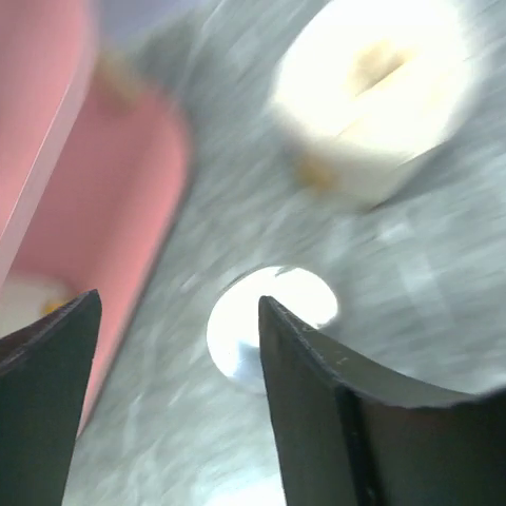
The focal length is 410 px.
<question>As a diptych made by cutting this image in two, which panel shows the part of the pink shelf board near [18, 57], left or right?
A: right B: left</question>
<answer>B</answer>
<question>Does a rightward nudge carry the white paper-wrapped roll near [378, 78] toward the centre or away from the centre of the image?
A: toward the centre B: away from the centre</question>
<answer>B</answer>
